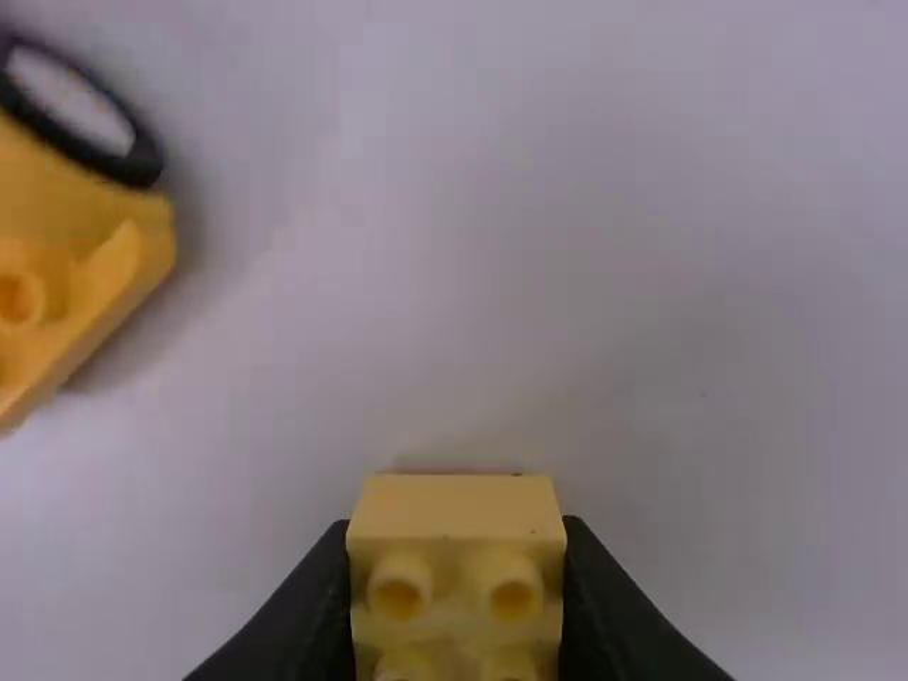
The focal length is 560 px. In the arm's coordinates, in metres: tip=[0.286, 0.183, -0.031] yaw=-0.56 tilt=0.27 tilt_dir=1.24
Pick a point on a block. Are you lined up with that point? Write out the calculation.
Block: at (457, 502)
Going straight down, the gripper lands at: (459, 551)
Offset right in the picture ≈ 0.000 m
Offset up in the picture ≈ 0.013 m
Picture right, in the arm's axes = (cos(yaw), sin(yaw)) = (cos(-0.56), sin(-0.56)) = (0.847, -0.531)
Picture up, in the arm's axes = (-sin(yaw), cos(yaw)) = (0.531, 0.847)
Move = offset right × picture right + offset up × picture up = 0.000 × (0.847, -0.531) + 0.013 × (0.531, 0.847) = (0.007, 0.011) m
New position = tip + move = (0.286, 0.183) + (0.007, 0.011) = (0.293, 0.194) m
Distance to move = √(0.007² + 0.011²) = 0.013 m
Lined up (within 0.02 m)? 0.013 < 0.02, so yes
